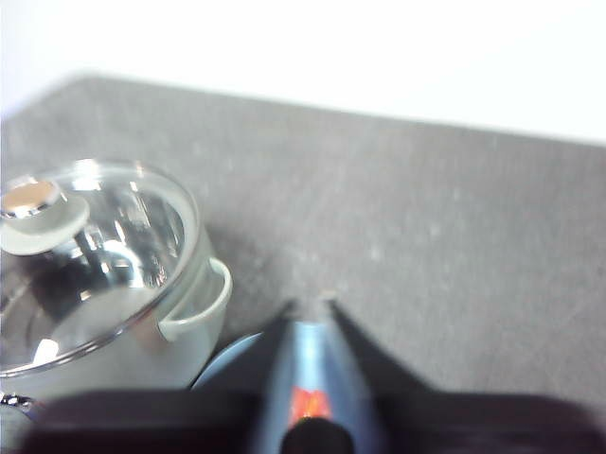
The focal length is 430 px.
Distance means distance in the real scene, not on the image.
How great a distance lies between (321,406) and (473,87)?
0.58m

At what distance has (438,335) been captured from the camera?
441 millimetres

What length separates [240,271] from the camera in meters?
0.52

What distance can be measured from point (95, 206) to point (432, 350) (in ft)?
1.24

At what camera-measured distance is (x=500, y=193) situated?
23.67 inches

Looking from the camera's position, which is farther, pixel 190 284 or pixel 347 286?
pixel 347 286

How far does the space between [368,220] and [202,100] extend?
47.6 cm

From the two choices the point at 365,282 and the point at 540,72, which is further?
the point at 540,72

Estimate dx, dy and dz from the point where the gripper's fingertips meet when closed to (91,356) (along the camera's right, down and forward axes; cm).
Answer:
(-15.1, 6.4, 16.2)

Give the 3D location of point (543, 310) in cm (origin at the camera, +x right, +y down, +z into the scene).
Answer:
(24.7, 9.0, 45.6)

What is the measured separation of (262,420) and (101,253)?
458mm

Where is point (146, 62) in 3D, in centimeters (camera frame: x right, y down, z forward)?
(-34.8, -34.6, 90.8)

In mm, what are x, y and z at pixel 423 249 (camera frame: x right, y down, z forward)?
(141, 29, 531)

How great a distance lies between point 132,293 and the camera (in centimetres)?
48.7

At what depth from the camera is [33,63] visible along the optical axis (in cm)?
101.6

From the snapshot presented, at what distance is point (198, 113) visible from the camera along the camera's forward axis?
0.82m

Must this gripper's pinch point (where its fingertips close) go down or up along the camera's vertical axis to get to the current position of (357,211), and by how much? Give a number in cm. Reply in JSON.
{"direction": "up", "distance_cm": 4.6}

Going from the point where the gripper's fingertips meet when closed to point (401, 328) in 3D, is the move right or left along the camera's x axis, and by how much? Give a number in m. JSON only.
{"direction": "right", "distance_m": 0.095}

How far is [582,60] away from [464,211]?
0.940 feet

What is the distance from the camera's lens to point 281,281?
506 mm

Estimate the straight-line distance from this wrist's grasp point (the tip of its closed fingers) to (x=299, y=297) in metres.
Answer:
0.36

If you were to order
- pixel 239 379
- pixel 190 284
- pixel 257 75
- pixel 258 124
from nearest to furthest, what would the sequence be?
1. pixel 239 379
2. pixel 190 284
3. pixel 258 124
4. pixel 257 75

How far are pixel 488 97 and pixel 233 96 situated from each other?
476 mm

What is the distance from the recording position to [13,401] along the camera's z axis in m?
0.29

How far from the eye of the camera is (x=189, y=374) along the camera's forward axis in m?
0.39

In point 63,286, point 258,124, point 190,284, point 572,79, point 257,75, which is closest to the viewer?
point 190,284

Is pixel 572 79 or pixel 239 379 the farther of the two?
pixel 572 79
